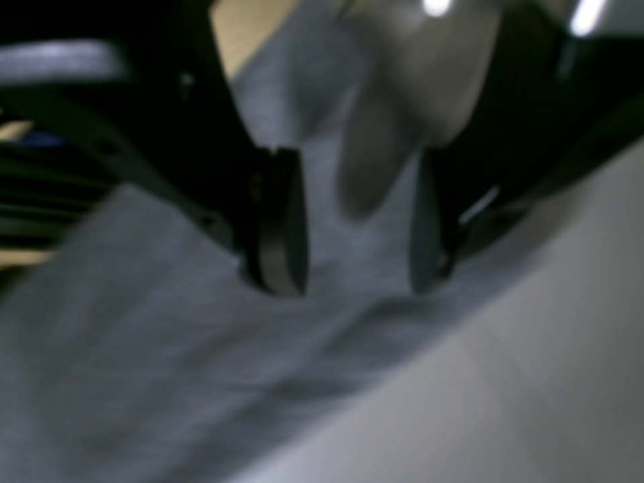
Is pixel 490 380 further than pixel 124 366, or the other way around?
pixel 124 366

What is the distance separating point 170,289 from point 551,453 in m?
0.191

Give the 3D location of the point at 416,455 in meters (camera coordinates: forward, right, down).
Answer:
(0.151, 0.041, 0.092)

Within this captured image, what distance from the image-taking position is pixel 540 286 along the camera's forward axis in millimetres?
140

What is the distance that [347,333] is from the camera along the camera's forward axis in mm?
164

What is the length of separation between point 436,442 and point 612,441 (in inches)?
2.62

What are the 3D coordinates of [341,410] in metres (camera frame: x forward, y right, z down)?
(0.163, 0.009, 0.079)

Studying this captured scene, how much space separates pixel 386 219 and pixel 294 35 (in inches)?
3.51

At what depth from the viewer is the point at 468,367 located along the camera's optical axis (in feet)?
0.483

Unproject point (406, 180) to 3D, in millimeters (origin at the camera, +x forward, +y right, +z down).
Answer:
(150, 38, -27)

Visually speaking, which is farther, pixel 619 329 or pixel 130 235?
pixel 130 235

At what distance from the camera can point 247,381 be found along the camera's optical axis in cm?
18.0

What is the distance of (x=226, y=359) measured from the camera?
184 millimetres

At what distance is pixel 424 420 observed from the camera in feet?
0.497

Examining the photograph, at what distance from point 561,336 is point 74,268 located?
247 mm

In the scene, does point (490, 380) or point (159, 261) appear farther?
point (159, 261)

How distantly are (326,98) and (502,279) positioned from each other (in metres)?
0.112

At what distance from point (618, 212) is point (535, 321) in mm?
54

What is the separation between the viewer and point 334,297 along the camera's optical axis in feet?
0.537

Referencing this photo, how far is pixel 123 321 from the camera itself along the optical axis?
0.662 feet

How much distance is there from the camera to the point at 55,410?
0.211 m
